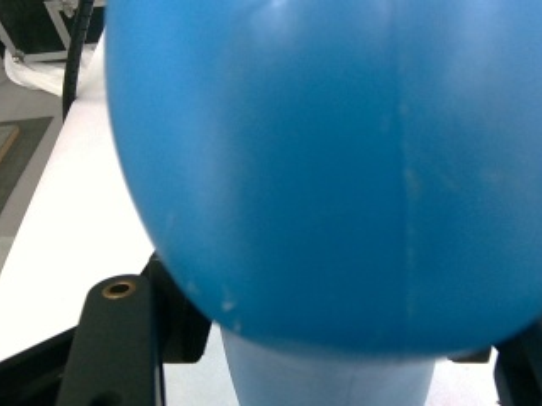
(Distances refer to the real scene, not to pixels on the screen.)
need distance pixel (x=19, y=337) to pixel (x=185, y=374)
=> They're about 8.9 cm apart.
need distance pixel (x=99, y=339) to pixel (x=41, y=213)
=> They're about 22.0 cm apart.
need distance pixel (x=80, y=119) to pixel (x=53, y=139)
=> They're about 132.3 cm apart.
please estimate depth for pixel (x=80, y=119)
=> Estimated at 32.4 cm.
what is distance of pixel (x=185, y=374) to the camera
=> Approximately 16.5 cm.
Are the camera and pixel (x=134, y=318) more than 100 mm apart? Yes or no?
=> no
